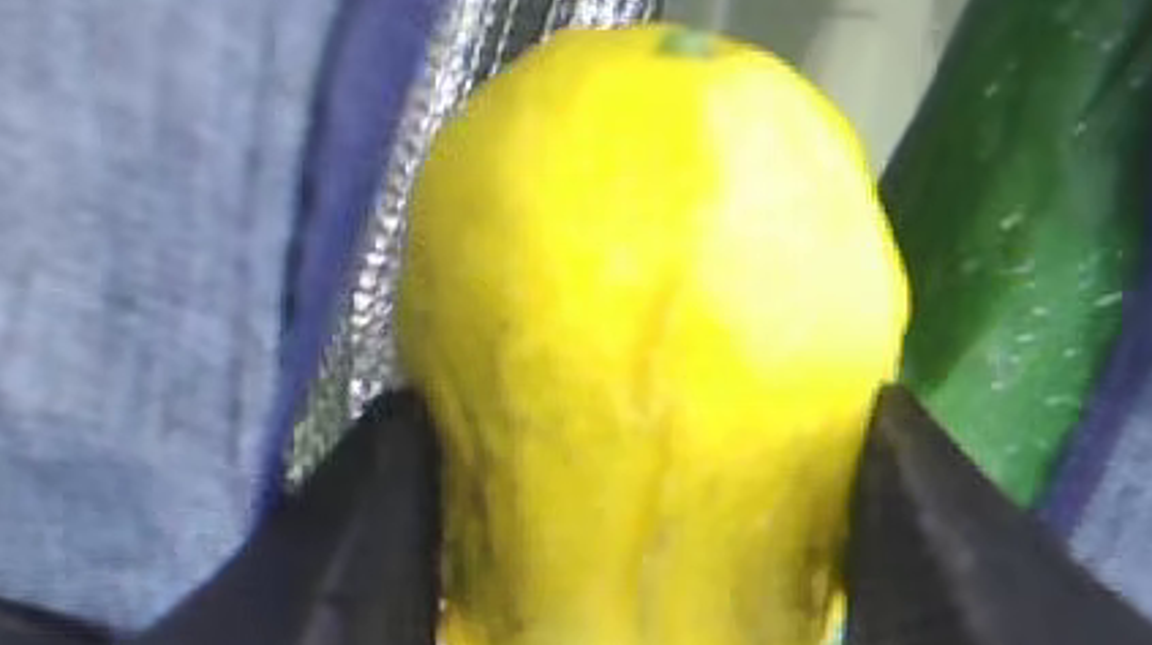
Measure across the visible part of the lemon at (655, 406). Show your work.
True span ≈ 3.7 cm
Endpoints: (428, 406), (870, 406)
Apparent span = 870 − 428 = 442 px
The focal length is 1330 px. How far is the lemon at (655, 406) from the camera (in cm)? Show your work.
Distance = focal length × true span ÷ apparent span = 1330 × 3.7 ÷ 442 = 11.1 cm
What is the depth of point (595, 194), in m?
0.105
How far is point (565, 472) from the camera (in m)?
0.107
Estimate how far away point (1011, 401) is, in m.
0.157
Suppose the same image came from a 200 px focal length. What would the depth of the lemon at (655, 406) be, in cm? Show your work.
Distance = focal length × true span ÷ apparent span = 200 × 3.7 ÷ 442 = 1.7 cm
